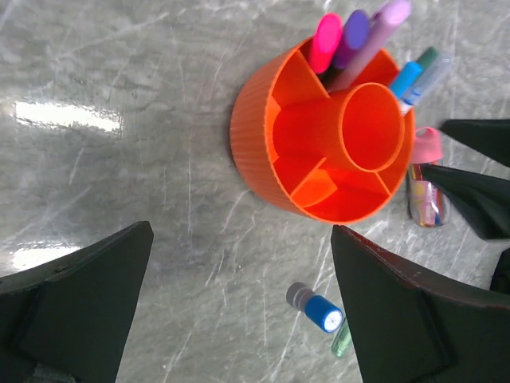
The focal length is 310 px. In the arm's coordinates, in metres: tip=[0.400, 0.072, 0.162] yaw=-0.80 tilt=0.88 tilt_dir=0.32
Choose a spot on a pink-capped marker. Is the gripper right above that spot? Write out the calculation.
Pink-capped marker: pixel (328, 33)
Where the gripper would land: (169, 195)
Offset right in the image ~ 0.071 m
Offset up in the image ~ 0.112 m
Image right, in the arm's axes = (cos(yaw), sin(yaw)) = (cos(-0.80), sin(-0.80)) = (0.697, -0.717)
Image up, in the arm's axes = (-sin(yaw), cos(yaw)) = (0.717, 0.697)
Move = offset right * image right + offset up * image up = 0.071 * (0.697, -0.717) + 0.112 * (0.717, 0.697) = (0.130, 0.027) m
New position = tip + move = (0.400, 0.072) + (0.130, 0.027) = (0.530, 0.099) m
Length of the move = sqrt(0.130**2 + 0.027**2) = 0.133 m
Lined up (within 0.02 m)? 0.133 >= 0.02, so no
